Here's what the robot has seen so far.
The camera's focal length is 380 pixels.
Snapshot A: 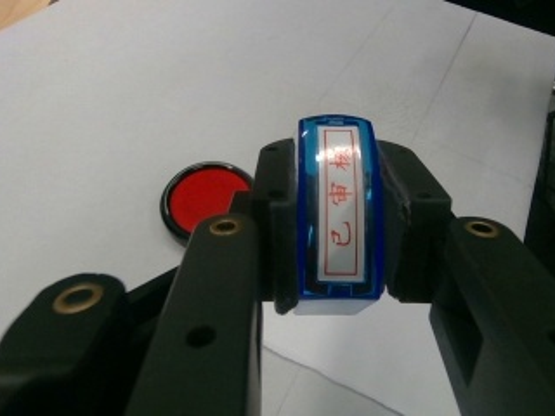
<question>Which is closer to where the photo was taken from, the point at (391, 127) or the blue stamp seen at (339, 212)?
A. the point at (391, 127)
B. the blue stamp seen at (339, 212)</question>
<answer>B</answer>
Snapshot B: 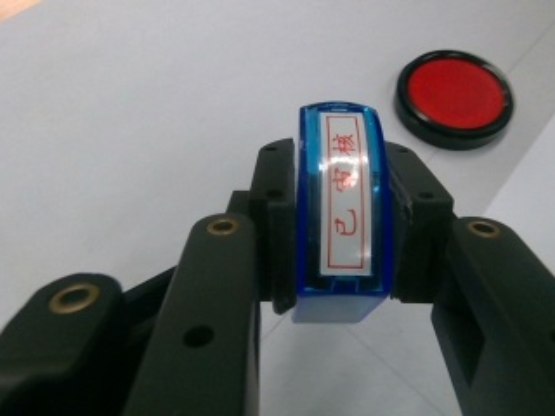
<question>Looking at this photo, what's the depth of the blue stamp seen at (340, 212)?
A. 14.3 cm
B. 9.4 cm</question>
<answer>B</answer>
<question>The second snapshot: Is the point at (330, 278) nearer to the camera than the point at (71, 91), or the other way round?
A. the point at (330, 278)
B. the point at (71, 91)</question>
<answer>A</answer>
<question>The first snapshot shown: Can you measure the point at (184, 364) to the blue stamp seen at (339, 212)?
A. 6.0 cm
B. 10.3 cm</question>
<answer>A</answer>
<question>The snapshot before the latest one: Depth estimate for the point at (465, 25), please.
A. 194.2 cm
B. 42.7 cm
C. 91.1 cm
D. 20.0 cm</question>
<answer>B</answer>
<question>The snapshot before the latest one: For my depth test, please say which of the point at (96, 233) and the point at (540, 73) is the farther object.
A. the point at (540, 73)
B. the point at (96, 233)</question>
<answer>A</answer>
